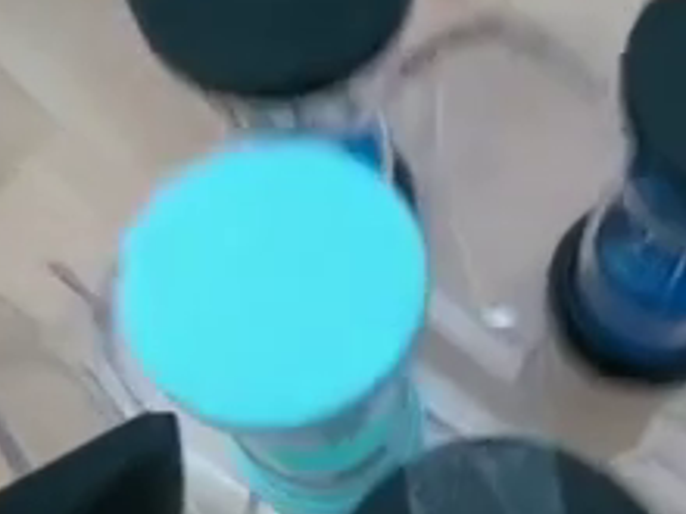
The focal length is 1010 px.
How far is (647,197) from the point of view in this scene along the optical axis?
16.6 centimetres

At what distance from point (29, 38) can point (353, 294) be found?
179 mm

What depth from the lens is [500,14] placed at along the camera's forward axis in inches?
10.89

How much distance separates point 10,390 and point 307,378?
5.27 inches

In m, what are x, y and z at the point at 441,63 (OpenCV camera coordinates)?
(0.026, -0.051, 0.272)

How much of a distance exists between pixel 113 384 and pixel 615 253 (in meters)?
0.121

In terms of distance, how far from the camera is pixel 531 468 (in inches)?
5.02

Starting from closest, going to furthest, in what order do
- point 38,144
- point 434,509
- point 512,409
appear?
point 434,509 < point 512,409 < point 38,144

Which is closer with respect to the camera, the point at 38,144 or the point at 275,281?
the point at 275,281

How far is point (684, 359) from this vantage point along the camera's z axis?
0.747 feet

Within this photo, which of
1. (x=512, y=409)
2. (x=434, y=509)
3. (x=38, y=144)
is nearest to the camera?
(x=434, y=509)

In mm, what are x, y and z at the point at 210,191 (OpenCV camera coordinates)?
(-19, -9, 149)

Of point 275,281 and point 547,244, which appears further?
point 547,244

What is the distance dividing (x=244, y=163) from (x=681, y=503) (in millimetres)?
137

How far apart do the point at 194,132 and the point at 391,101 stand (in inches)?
2.05

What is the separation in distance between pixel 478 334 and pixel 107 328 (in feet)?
0.295

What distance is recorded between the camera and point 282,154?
0.491 feet

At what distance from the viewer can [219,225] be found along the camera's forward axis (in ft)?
0.480

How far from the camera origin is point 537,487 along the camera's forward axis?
126mm

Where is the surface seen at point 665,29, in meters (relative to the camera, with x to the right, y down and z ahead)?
(0.049, -0.035, 0.154)

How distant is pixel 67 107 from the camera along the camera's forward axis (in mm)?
275

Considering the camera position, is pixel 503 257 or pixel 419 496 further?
pixel 503 257

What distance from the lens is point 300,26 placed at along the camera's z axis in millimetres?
159
